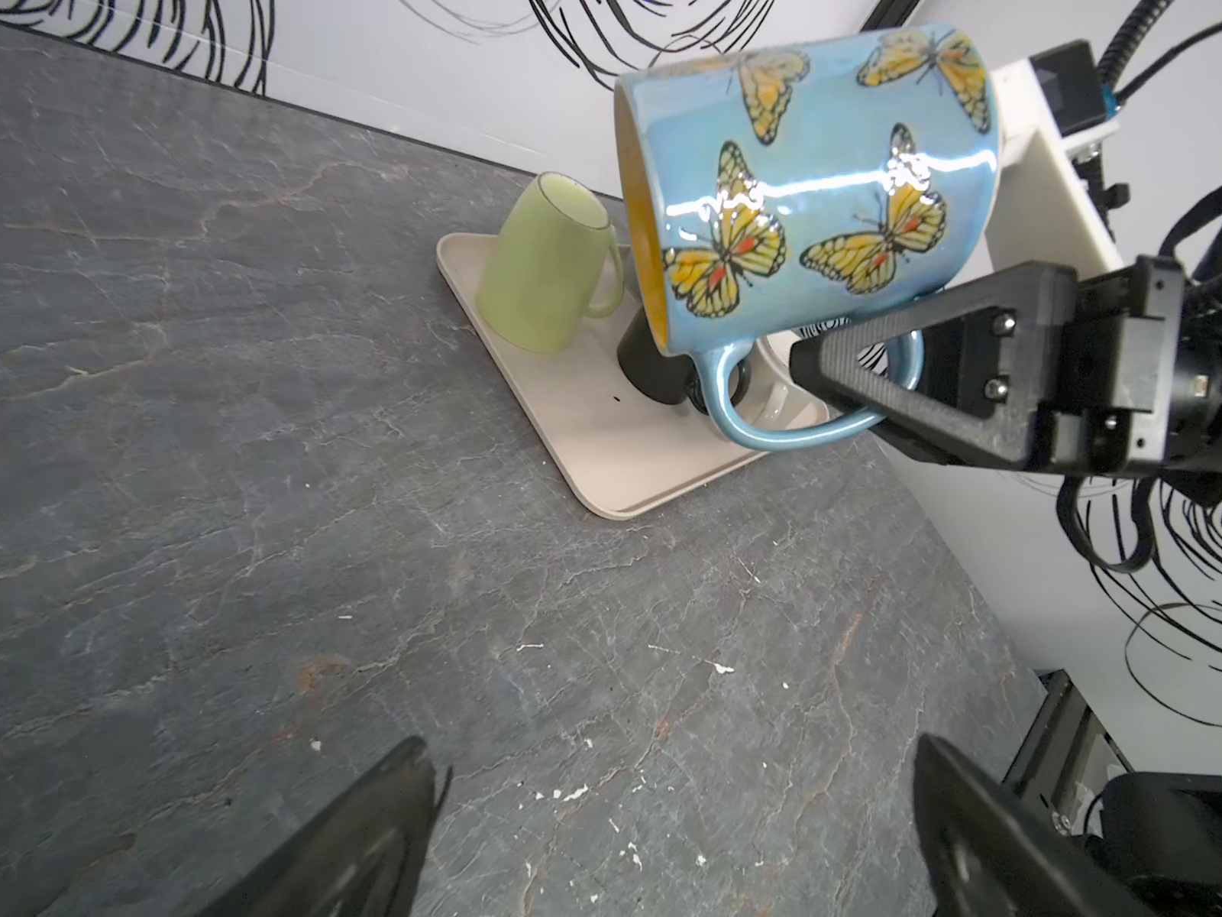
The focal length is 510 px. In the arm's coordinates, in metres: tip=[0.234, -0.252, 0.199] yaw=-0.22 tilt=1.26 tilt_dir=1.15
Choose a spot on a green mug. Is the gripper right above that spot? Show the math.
Green mug: at (543, 270)
Going straight down, the gripper lands at: (428, 867)
Gap right in the image ≈ -0.037 m, after correcting for the viewing angle (in raw pixels, the point is right of the landing spot)
Gap up in the image ≈ 0.317 m
Image right, in the arm's axes = (cos(yaw), sin(yaw)) = (cos(-0.22), sin(-0.22)) = (0.976, -0.218)
Image up, in the arm's axes = (-sin(yaw), cos(yaw)) = (0.218, 0.976)
Move = gap right * image right + gap up * image up = -0.037 * (0.976, -0.218) + 0.317 * (0.218, 0.976) = (0.033, 0.317) m
Goal = tip + move = (0.234, -0.252) + (0.033, 0.317) = (0.267, 0.065) m
Distance to move = sqrt(0.033^2 + 0.317^2) = 0.319 m
Lined up (within 0.02 m)? 0.319 >= 0.02, so no
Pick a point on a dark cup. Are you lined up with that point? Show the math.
Dark cup: at (647, 370)
Going straight down, the gripper lands at: (428, 867)
Gap right in the image ≈ 0.074 m
Gap up in the image ≈ 0.332 m
Image right, in the arm's axes = (cos(yaw), sin(yaw)) = (cos(-0.22), sin(-0.22)) = (0.976, -0.218)
Image up, in the arm's axes = (-sin(yaw), cos(yaw)) = (0.218, 0.976)
Move = gap right * image right + gap up * image up = 0.074 * (0.976, -0.218) + 0.332 * (0.218, 0.976) = (0.145, 0.308) m
Goal = tip + move = (0.234, -0.252) + (0.145, 0.308) = (0.379, 0.056) m
Distance to move = sqrt(0.145^2 + 0.308^2) = 0.340 m
Lined up (within 0.02 m)? 0.340 >= 0.02, so no
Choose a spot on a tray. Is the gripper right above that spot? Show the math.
Tray: at (583, 444)
Going straight down, the gripper lands at: (428, 867)
Gap right in the image ≈ 0.036 m
Gap up in the image ≈ 0.246 m
Image right, in the arm's axes = (cos(yaw), sin(yaw)) = (cos(-0.22), sin(-0.22)) = (0.976, -0.218)
Image up, in the arm's axes = (-sin(yaw), cos(yaw)) = (0.218, 0.976)
Move = gap right * image right + gap up * image up = 0.036 * (0.976, -0.218) + 0.246 * (0.218, 0.976) = (0.089, 0.232) m
Goal = tip + move = (0.234, -0.252) + (0.089, 0.232) = (0.323, -0.020) m
Distance to move = sqrt(0.089^2 + 0.232^2) = 0.248 m
Lined up (within 0.02 m)? 0.248 >= 0.02, so no
